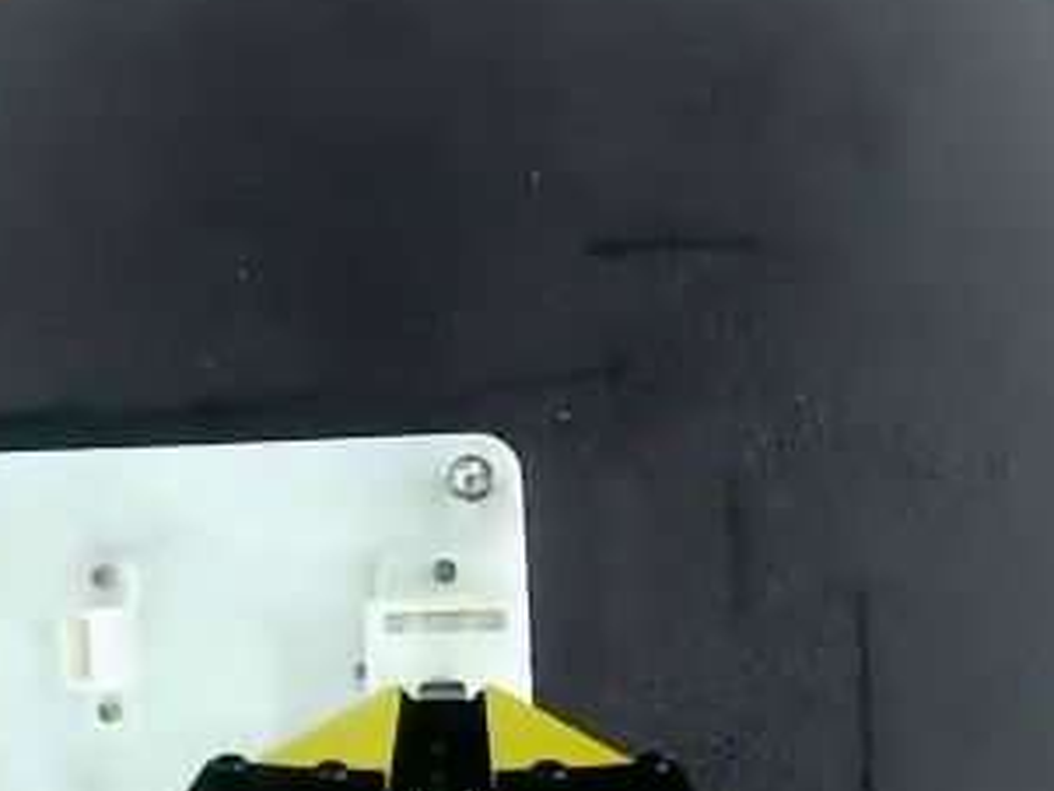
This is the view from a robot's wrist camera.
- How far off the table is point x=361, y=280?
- 0 millimeters.
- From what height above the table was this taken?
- 165 millimeters.
